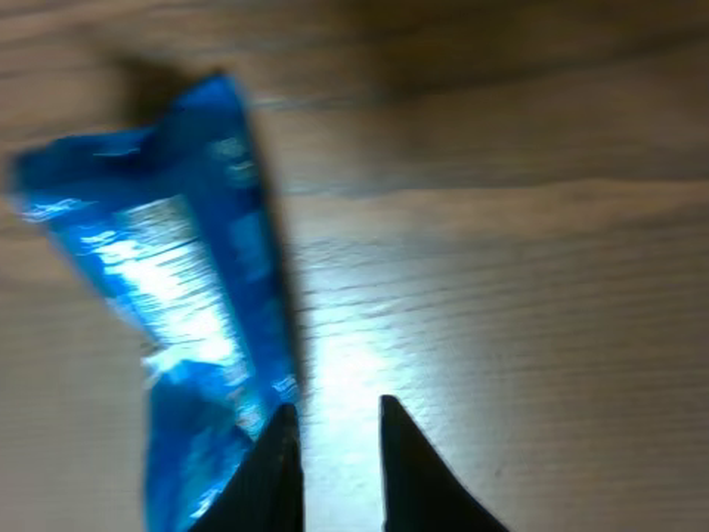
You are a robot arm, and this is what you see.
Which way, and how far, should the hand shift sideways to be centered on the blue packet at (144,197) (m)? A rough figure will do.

left: 0.04

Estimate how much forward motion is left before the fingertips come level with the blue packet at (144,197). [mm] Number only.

38

